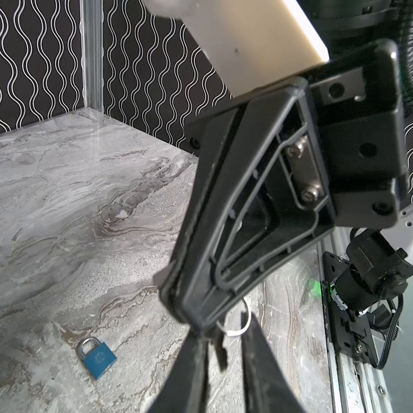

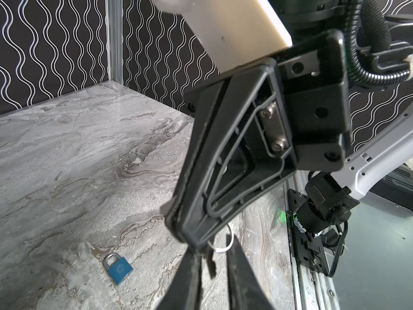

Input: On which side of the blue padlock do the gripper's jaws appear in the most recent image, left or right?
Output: right
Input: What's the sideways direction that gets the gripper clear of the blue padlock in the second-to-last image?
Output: right
